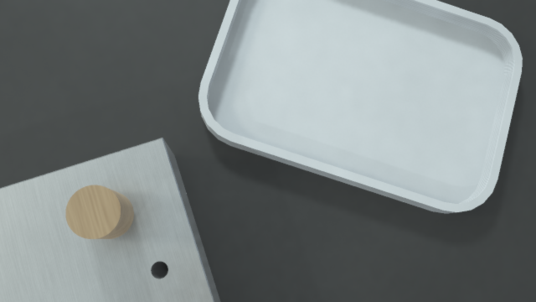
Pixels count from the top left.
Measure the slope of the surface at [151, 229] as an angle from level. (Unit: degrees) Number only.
0
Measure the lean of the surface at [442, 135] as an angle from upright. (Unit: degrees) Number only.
90
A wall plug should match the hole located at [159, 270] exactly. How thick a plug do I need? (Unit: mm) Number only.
8
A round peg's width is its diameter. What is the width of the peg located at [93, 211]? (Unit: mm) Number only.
21
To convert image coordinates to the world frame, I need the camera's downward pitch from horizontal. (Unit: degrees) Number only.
79
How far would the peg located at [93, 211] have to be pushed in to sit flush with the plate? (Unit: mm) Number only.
27
